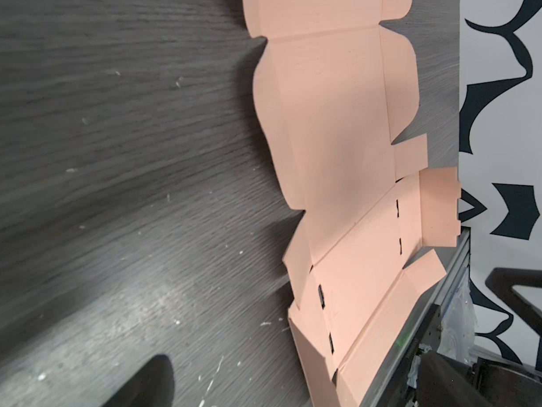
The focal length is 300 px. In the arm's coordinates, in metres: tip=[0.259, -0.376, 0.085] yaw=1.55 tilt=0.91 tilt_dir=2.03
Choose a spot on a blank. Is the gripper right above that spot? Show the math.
Blank: pixel (329, 110)
Spot straight below the gripper: (177, 309)
Error right in the image ≈ 0.116 m
Error up in the image ≈ 0.101 m
Image right, in the arm's axes = (cos(yaw), sin(yaw)) = (cos(1.55), sin(1.55)) = (0.021, 1.000)
Image up, in the arm's axes = (-sin(yaw), cos(yaw)) = (-1.000, 0.021)
Move = error right * image right + error up * image up = 0.116 * (0.021, 1.000) + 0.101 * (-1.000, 0.021) = (-0.099, 0.118) m
Target = tip + move = (0.259, -0.376) + (-0.099, 0.118) = (0.160, -0.258) m
Length of the move = sqrt((-0.099)^2 + 0.118^2) = 0.154 m
Lined up (within 0.02 m)? 0.154 >= 0.02, so no
